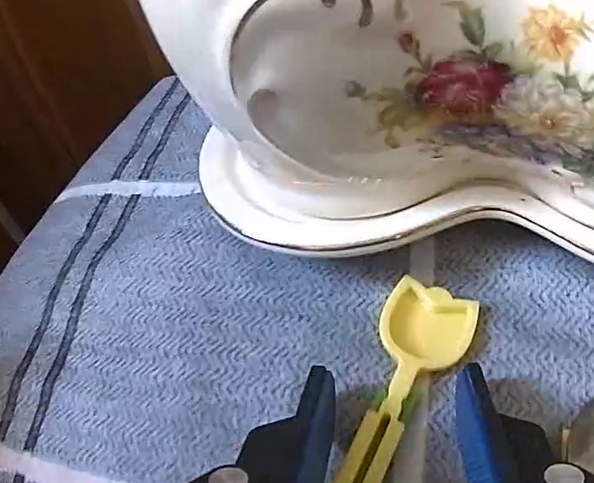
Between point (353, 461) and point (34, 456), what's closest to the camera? point (353, 461)
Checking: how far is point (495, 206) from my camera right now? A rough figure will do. 13 centimeters
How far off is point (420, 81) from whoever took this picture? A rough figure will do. 10 centimeters
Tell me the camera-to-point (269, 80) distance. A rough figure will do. 10 centimeters
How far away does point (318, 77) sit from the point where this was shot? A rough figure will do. 10 centimeters
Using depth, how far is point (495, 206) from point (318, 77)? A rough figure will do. 6 centimeters
